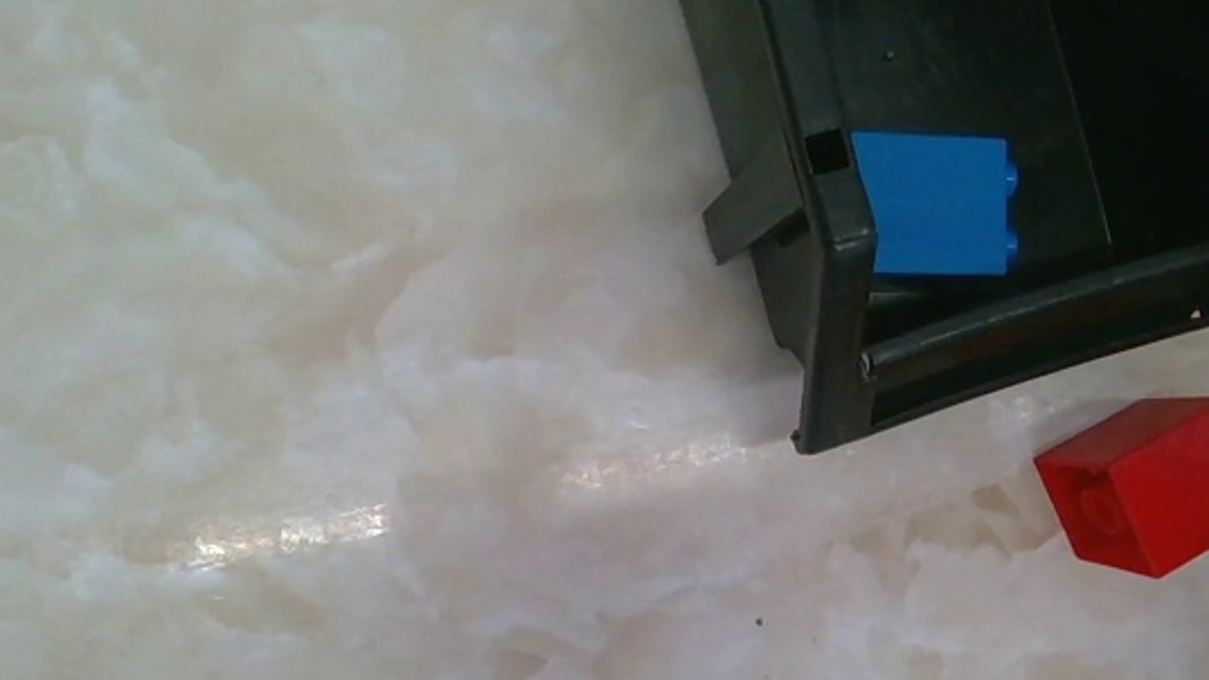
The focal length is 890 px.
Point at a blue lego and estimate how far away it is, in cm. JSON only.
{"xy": [937, 192], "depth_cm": 20.1}
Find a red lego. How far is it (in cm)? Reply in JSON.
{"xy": [1158, 485], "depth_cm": 21.4}
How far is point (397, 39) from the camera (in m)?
0.216
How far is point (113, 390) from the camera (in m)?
0.209
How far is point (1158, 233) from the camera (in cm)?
22.5
